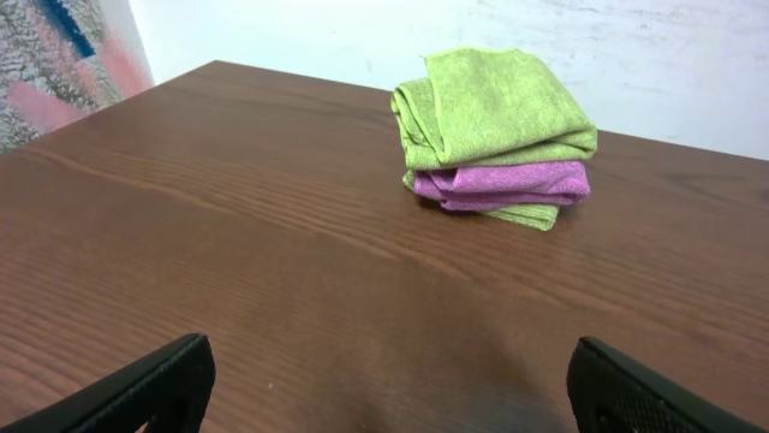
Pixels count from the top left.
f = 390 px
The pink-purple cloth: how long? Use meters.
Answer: 0.147 m.
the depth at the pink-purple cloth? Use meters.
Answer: 0.323 m.
